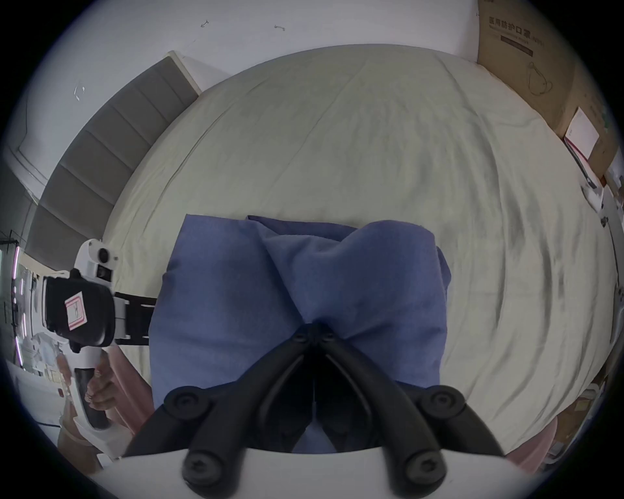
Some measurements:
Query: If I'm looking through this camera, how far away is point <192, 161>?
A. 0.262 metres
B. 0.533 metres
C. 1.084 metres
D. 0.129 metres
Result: A
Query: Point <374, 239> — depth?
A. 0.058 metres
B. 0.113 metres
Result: B
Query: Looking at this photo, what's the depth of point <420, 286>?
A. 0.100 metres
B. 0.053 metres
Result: A
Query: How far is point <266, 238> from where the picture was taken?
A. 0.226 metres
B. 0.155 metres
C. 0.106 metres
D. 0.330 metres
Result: B
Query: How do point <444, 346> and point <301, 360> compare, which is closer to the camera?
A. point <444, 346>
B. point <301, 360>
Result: B
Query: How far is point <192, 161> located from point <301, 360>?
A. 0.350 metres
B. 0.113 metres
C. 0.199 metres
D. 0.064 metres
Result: A
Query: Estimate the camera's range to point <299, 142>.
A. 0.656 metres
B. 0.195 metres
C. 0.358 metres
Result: B
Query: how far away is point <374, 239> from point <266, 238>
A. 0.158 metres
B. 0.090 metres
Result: B
